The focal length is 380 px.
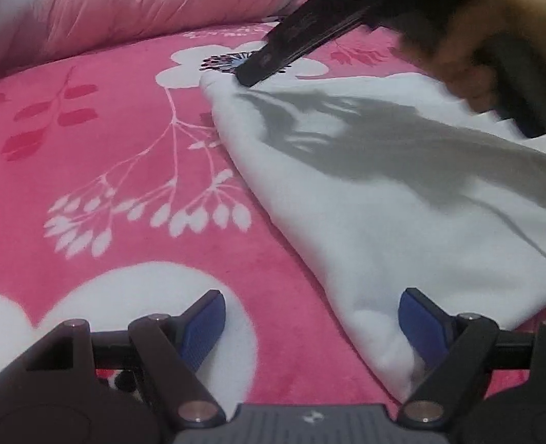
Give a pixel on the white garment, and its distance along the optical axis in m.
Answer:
[411,213], 0.181 m

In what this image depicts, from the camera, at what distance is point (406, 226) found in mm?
175

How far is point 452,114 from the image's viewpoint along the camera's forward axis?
27.8cm

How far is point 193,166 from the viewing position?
265mm

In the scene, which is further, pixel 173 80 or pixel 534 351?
pixel 173 80

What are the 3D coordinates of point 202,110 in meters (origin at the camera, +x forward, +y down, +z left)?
(0.365, -0.110, 0.071)

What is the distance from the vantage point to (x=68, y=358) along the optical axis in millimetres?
81

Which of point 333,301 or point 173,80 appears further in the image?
point 173,80

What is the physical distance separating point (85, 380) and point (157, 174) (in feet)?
0.669

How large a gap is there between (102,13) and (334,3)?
0.551 meters

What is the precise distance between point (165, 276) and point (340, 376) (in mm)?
93

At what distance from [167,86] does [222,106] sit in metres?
0.186

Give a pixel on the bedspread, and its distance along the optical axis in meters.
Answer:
(67, 177), 0.256 meters

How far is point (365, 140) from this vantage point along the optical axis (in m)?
0.236

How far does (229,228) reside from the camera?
0.209m

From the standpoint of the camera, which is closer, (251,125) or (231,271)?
(231,271)

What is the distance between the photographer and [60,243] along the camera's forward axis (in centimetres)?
19.4

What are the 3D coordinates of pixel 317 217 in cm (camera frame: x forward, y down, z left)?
(18.0, -0.2, -2.1)

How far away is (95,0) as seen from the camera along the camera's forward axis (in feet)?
1.676
